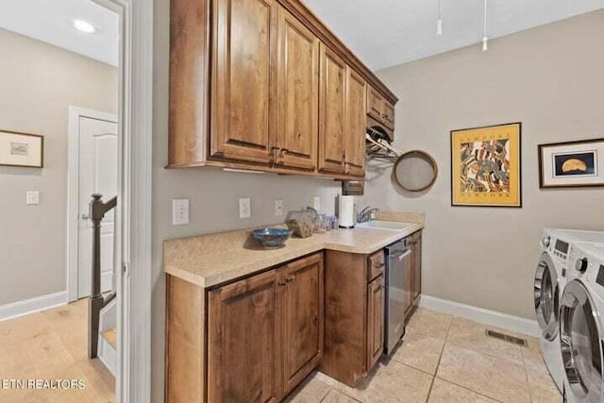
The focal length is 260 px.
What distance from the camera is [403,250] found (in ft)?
7.21

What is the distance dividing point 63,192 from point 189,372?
109 inches

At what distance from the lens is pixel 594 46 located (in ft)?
6.96

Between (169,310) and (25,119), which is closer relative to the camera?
(169,310)

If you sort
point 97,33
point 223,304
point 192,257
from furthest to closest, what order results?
point 97,33 > point 192,257 > point 223,304

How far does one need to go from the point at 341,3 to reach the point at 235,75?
4.38 ft

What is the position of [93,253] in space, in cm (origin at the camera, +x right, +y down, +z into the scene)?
(-160, 40, 203)

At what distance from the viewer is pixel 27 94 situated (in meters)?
2.58

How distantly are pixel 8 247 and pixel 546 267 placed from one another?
4589mm

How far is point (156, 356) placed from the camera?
1271mm

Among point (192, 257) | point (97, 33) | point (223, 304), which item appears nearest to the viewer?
point (223, 304)

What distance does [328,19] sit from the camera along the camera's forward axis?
2207mm

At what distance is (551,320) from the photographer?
178cm

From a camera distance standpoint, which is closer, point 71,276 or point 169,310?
point 169,310

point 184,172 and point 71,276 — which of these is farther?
point 71,276

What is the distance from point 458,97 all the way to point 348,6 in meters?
1.48

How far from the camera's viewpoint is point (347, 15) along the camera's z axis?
215cm

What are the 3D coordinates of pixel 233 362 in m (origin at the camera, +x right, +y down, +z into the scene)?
(-0.30, 0.71, 1.16)

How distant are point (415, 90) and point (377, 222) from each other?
155 cm

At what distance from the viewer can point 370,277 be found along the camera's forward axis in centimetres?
168

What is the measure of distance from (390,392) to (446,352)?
28.2 inches

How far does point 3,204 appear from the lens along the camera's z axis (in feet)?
8.06

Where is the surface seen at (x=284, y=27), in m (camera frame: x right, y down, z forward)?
(-0.10, -1.00, 1.52)
